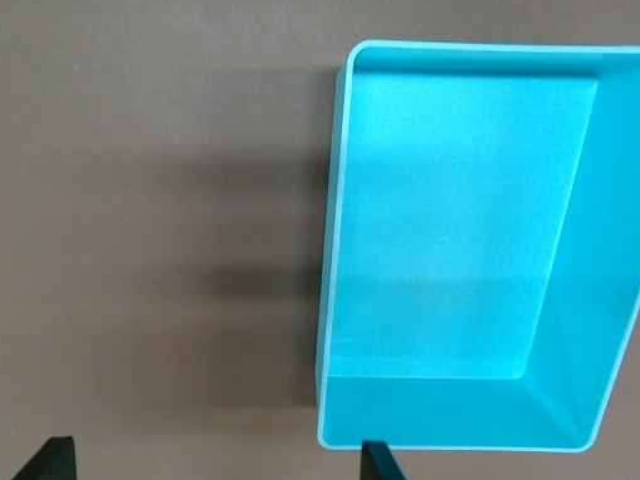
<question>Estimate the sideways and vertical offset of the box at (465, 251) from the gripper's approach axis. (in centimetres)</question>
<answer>right: 21.3, then up: 4.9</answer>
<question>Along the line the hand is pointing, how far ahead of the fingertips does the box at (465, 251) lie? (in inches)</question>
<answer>11.8</answer>
